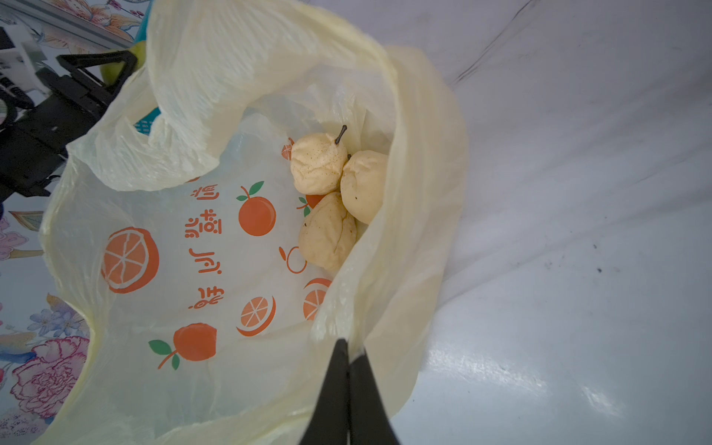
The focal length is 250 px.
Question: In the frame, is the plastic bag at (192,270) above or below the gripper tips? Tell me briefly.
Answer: In the frame, the plastic bag at (192,270) is above the gripper tips.

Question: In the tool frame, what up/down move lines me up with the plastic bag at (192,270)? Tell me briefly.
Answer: You'd move 2.5 inches down.

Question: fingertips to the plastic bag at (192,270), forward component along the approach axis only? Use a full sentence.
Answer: Ignoring sideways offset, the plastic bag at (192,270) is ahead of the fingertips along the tool axis by 4.9 inches.

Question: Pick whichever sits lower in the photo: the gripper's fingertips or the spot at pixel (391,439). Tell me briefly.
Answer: In the photo, the spot at pixel (391,439) appears lower than the gripper's fingertips.

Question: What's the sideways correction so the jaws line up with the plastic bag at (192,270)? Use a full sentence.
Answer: The sideways correction needed to align the end effector with the plastic bag at (192,270) is 5.9 inches to the left.

